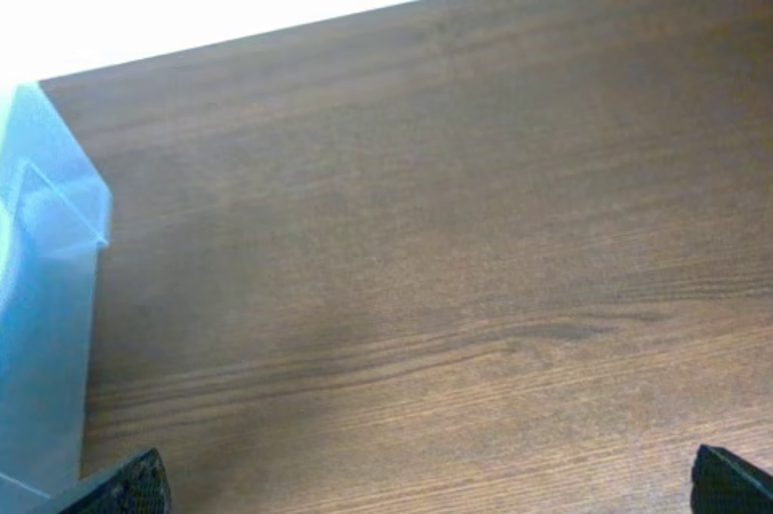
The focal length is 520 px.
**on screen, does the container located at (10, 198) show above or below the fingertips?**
Above.

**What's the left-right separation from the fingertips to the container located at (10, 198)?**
Left 24.2cm.

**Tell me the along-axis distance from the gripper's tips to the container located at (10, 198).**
22.6cm.

